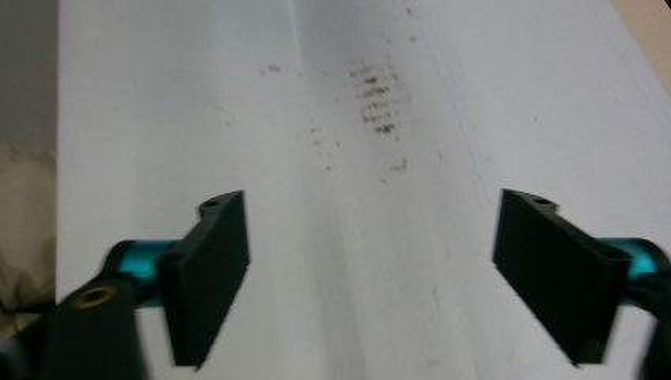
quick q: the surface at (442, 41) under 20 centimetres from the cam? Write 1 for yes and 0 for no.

0

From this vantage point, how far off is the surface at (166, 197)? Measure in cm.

24.1

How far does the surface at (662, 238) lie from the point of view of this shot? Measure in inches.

10.4

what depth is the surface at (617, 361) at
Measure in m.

0.232

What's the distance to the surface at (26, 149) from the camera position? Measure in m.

0.376

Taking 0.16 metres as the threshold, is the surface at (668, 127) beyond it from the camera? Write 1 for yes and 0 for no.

1

